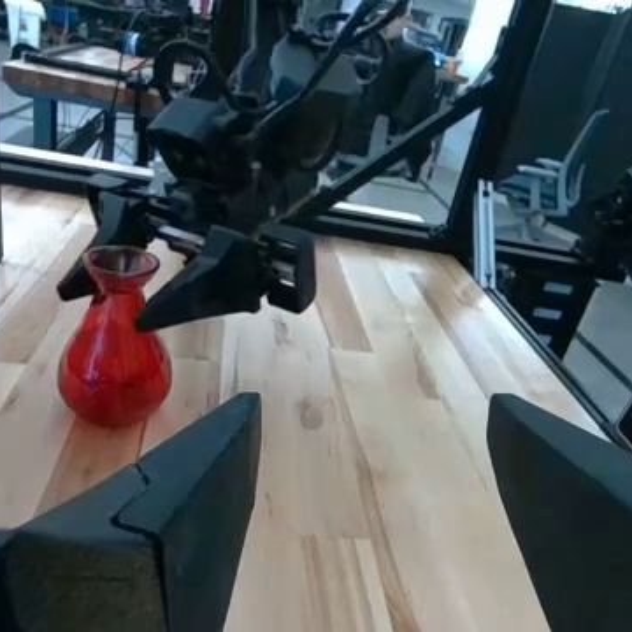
Operator: How far am I from the red vase located at (114, 367), measured at the fingertips in inches? Roughly is fine. Spell it out.
Robot: ten inches
